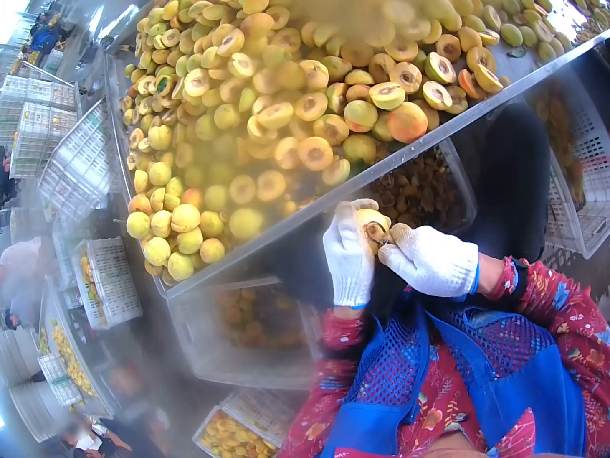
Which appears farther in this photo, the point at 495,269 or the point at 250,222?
the point at 250,222

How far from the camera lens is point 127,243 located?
130.4 cm

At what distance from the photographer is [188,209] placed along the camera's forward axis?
515mm

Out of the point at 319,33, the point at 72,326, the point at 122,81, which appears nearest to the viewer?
the point at 319,33

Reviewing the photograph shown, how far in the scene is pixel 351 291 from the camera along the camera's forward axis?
0.309m

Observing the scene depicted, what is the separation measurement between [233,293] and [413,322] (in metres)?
0.870

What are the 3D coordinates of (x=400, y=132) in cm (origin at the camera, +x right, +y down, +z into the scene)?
(15.8, -15.8, 38.2)

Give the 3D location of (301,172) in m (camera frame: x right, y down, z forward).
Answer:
(-0.007, -0.110, 0.491)

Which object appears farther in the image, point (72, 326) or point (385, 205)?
point (72, 326)

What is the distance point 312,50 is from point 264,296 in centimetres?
87.7

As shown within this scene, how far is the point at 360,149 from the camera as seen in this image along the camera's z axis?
42.3cm

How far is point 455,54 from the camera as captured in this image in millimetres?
363

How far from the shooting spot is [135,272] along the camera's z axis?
4.271ft

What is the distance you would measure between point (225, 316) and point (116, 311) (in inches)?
30.21

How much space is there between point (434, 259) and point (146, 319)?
1662 mm

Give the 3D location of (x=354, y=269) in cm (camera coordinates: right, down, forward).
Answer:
(5.9, 4.8, 29.9)

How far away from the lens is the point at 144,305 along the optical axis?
130.2 centimetres

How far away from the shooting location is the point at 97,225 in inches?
56.51

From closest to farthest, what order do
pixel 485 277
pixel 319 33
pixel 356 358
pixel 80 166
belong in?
pixel 485 277, pixel 356 358, pixel 319 33, pixel 80 166

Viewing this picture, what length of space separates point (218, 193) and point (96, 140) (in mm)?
716

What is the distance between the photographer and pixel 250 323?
3.312 ft

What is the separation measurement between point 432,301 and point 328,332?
0.154 metres

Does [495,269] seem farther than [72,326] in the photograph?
No
